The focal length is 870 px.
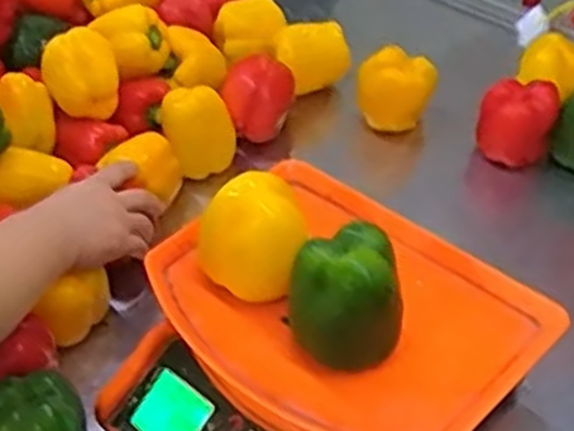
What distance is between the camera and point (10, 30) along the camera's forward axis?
1050 millimetres

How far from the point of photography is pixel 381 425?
60.0cm

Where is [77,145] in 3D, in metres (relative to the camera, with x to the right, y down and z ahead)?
(-0.230, -0.077, 0.946)

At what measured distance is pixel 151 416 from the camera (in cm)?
68.2

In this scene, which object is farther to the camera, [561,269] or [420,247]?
[561,269]

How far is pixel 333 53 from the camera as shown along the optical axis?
108.3cm

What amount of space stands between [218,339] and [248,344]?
0.079 ft

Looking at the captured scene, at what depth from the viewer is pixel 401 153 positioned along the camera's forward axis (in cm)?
108.7

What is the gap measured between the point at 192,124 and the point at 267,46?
17.7 cm

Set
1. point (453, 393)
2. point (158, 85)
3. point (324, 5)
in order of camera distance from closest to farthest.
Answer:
point (453, 393) → point (158, 85) → point (324, 5)

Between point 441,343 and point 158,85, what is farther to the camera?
point 158,85

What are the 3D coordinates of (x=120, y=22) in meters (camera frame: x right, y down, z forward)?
(-0.188, -0.217, 0.982)

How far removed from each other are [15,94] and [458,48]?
1.912 ft

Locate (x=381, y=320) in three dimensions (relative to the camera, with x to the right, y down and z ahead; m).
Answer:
(0.065, 0.073, 0.600)

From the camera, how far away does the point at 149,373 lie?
0.69 metres

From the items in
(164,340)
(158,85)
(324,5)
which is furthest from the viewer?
(324,5)

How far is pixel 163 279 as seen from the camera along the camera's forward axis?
0.70 meters

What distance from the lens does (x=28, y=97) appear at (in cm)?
91.0

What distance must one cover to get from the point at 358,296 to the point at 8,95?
49.9 centimetres

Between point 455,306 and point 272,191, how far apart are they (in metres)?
0.17

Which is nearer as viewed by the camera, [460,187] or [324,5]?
[460,187]

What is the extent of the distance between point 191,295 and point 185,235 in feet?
0.20

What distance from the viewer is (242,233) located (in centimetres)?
64.4
